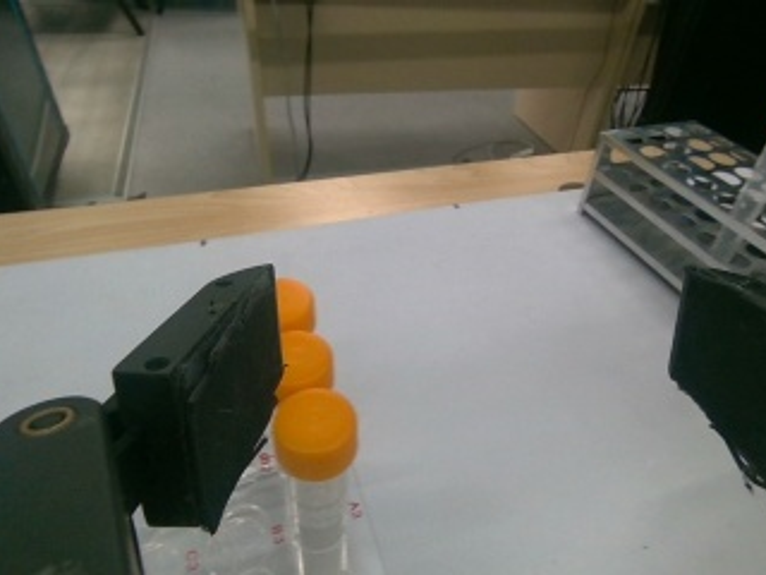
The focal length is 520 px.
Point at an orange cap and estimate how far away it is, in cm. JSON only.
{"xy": [317, 415], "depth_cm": 12.8}
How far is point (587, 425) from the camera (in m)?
0.280
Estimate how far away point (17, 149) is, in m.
1.247
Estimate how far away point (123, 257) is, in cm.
34.9
